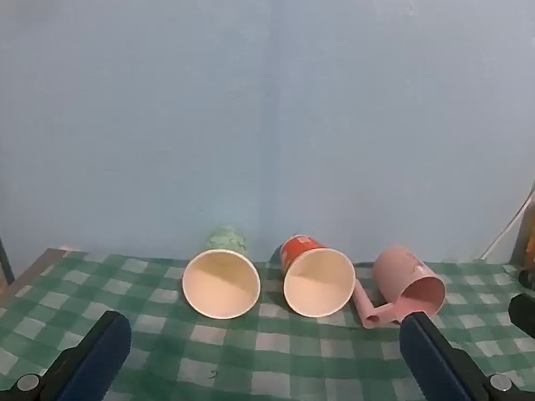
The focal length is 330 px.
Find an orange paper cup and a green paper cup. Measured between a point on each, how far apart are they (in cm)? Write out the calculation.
Orange paper cup: at (319, 278), depth ≈ 40.1 cm
Green paper cup: at (219, 280), depth ≈ 40.2 cm
Difference across the image ≈ 12.6 cm
Depth difference = 40.2 − 40.1 = 0.1 cm
Straight-line distance = √(difference across the image² + depth difference²) = √(12.6² + 0.1²) = 12.6 cm
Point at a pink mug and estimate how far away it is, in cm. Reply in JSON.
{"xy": [407, 282], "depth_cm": 35.3}
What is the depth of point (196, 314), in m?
0.375
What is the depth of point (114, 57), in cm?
38.9
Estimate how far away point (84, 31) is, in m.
0.369
